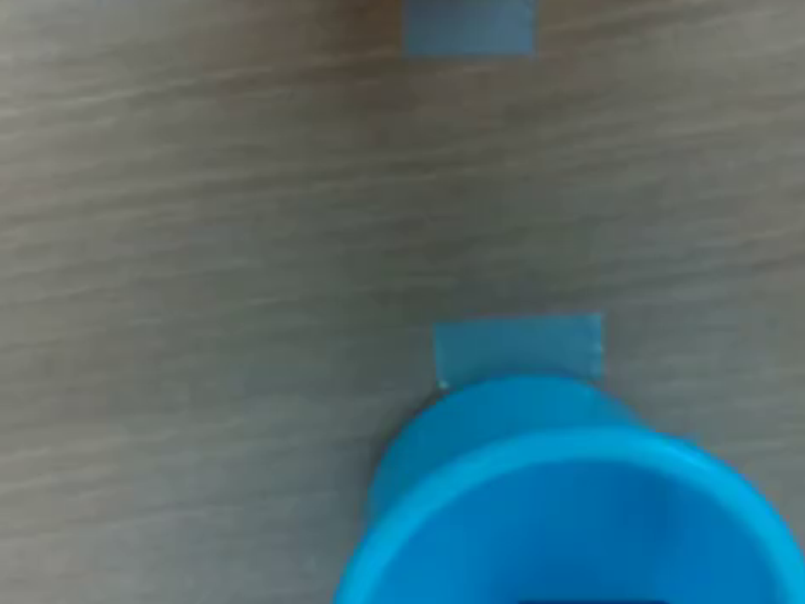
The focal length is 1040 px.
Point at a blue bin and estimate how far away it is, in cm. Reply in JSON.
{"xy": [524, 491], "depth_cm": 27.8}
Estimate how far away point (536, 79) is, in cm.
25.6
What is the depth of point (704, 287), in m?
0.271
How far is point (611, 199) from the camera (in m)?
0.265
